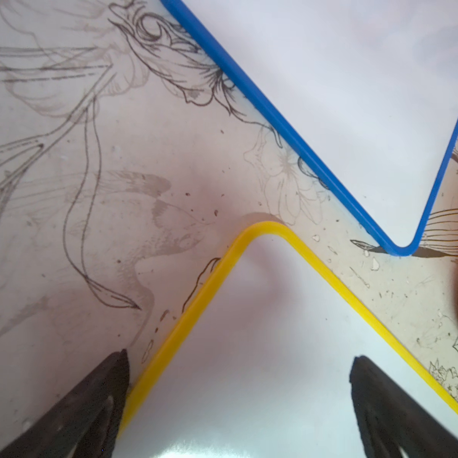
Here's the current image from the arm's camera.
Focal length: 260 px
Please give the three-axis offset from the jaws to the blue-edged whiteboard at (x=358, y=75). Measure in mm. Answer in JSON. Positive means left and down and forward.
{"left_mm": -73, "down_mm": -93, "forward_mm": 119}
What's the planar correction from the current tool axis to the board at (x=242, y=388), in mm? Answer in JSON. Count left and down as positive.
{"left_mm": 0, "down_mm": 23}
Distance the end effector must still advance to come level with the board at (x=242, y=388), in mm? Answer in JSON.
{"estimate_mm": 8}
